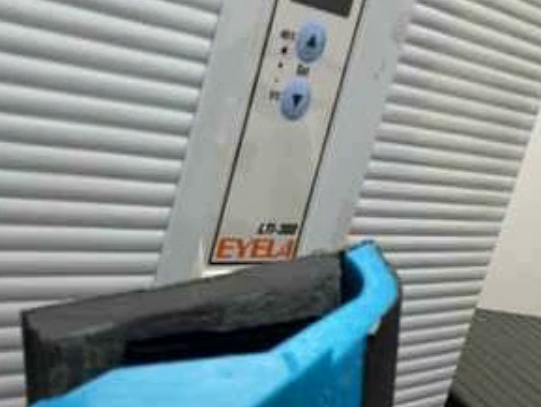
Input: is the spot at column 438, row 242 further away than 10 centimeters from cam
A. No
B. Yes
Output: B. Yes
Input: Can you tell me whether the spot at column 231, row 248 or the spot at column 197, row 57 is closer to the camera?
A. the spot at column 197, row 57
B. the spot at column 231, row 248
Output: A. the spot at column 197, row 57
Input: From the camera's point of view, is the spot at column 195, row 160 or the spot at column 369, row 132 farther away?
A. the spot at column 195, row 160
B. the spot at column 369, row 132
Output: B. the spot at column 369, row 132
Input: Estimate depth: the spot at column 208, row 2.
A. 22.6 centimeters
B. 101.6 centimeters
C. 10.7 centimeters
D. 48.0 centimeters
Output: A. 22.6 centimeters
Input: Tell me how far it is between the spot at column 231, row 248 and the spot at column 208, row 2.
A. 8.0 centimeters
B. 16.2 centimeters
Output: A. 8.0 centimeters
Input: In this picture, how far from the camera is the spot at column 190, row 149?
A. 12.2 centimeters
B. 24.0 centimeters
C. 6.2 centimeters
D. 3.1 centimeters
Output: B. 24.0 centimeters
